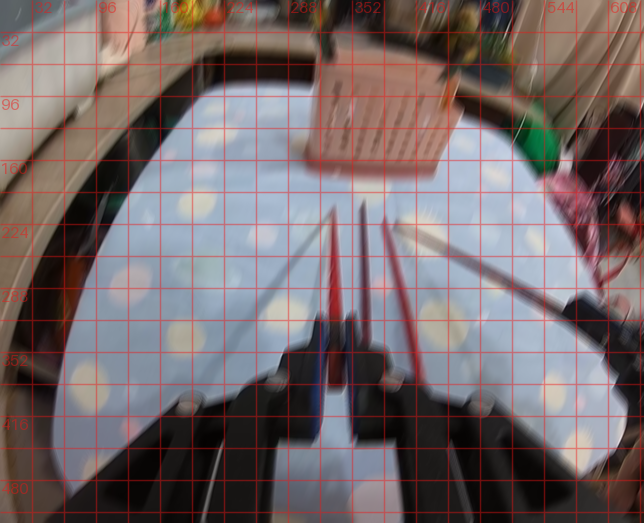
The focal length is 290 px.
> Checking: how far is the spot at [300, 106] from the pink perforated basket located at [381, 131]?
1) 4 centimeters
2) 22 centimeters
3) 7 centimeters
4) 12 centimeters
2
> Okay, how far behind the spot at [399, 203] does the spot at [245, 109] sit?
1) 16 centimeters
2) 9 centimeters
2
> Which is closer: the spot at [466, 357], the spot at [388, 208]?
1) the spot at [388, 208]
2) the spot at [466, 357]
2
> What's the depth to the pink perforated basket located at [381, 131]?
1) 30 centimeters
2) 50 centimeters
1
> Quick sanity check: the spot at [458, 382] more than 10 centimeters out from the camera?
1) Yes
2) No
1
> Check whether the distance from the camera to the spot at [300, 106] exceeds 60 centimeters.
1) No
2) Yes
1
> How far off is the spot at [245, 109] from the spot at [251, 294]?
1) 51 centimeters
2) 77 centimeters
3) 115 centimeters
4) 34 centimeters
4
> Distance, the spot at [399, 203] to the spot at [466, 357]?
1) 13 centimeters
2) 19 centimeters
2
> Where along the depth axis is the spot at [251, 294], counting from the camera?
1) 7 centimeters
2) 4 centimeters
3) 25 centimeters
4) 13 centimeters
3
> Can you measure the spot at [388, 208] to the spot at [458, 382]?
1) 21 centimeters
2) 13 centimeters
1
